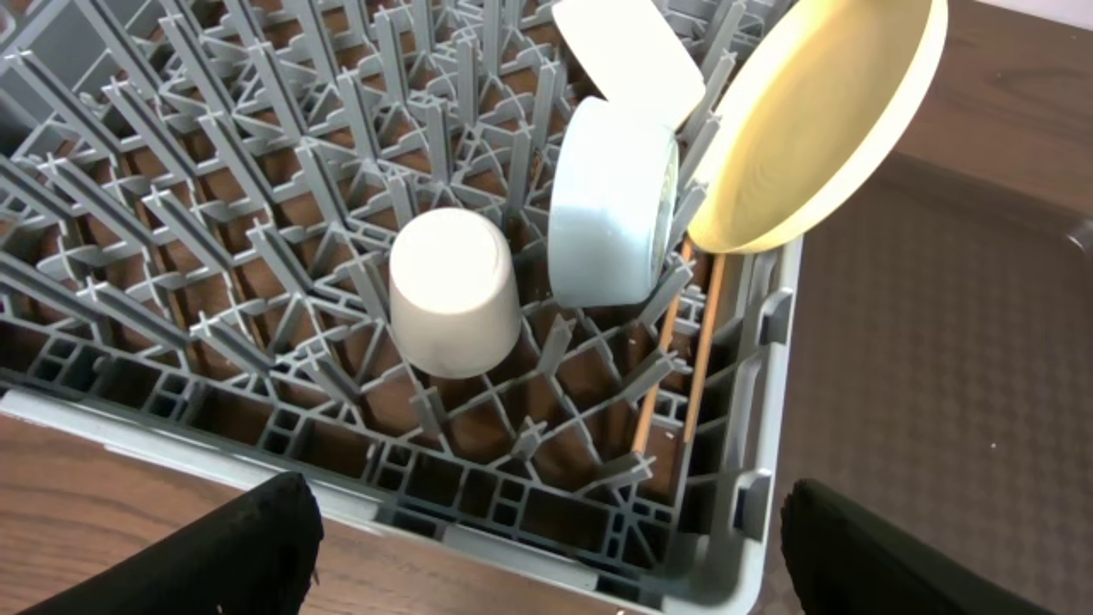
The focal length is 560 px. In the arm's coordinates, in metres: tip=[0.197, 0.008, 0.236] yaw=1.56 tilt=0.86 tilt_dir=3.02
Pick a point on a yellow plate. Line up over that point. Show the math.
Yellow plate: pixel (817, 108)
Going straight down, the gripper lands at: (493, 527)
Error right in the picture ≈ 0.178 m
Error up in the picture ≈ 0.235 m
Picture right, in the arm's axes = (cos(yaw), sin(yaw)) = (cos(1.56), sin(1.56)) = (0.011, 1.000)
Picture up, in the arm's axes = (-sin(yaw), cos(yaw)) = (-1.000, 0.011)
Move = error right × picture right + error up × picture up = 0.178 × (0.011, 1.000) + 0.235 × (-1.000, 0.011) = (-0.233, 0.181) m
Target = tip + move = (0.197, 0.008) + (-0.233, 0.181) = (-0.036, 0.189) m
Length of the move = √((-0.233)² + 0.181²) = 0.295 m
Lined up before moving (within 0.02 m)? 0.295 ≥ 0.02, so no
